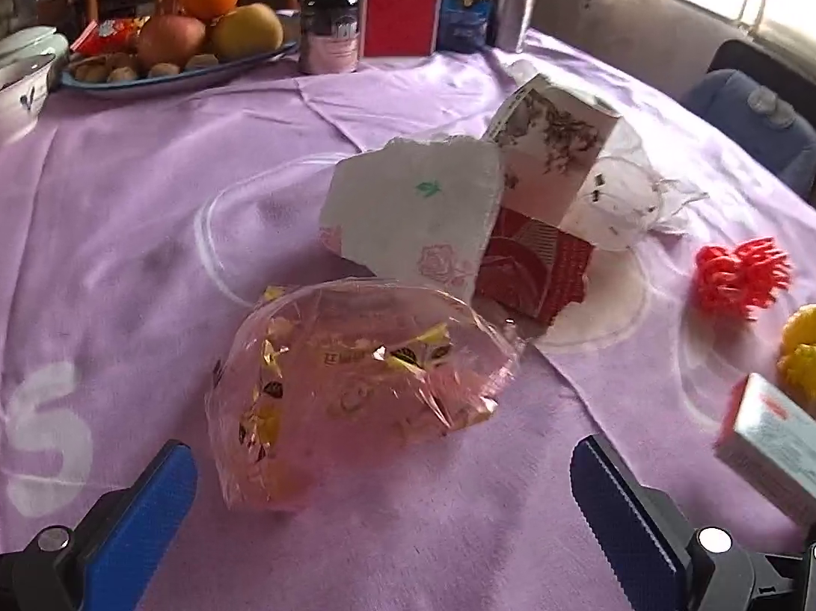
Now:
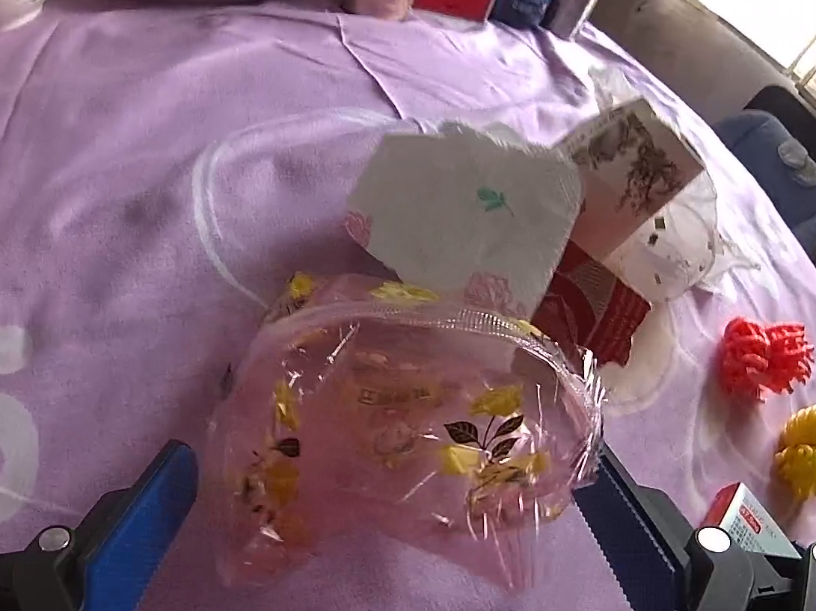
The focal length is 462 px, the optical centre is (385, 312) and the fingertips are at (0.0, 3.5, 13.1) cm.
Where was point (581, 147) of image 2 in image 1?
[499, 130]
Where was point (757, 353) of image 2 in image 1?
[724, 271]
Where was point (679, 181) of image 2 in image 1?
[596, 136]
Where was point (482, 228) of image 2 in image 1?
[424, 212]
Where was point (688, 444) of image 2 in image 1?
[674, 364]
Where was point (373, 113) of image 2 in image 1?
[338, 154]
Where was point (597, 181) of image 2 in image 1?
[519, 153]
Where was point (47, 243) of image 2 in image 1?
[84, 296]
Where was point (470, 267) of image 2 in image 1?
[420, 244]
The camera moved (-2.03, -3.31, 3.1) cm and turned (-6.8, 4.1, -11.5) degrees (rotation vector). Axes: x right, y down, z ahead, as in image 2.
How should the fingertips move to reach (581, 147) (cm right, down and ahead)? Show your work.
Same point in image 1: (499, 130)
Lens distortion: too large to triangulate
Depth by eye ≈ 16.9 cm
Right of the camera ≈ 8.1 cm
Down from the camera ≈ -6.8 cm
Offset = (right, down, depth) − fingertips = (8.1, -6.8, 16.9) − (0.0, 3.5, 13.1) = (8.1, -10.3, 3.8) cm
Is that point where the fingertips would close? no
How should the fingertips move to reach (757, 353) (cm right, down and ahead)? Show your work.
Same point in image 1: (724, 271)
Lens distortion: too large to triangulate
Depth by eye ≈ 19.3 cm
Right of the camera ≈ 20.6 cm
Down from the camera ≈ 2.3 cm
Offset = (right, down, depth) − fingertips = (20.6, 2.3, 19.3) − (0.0, 3.5, 13.1) = (20.6, -1.2, 6.2) cm
Is that point where the fingertips would close? no
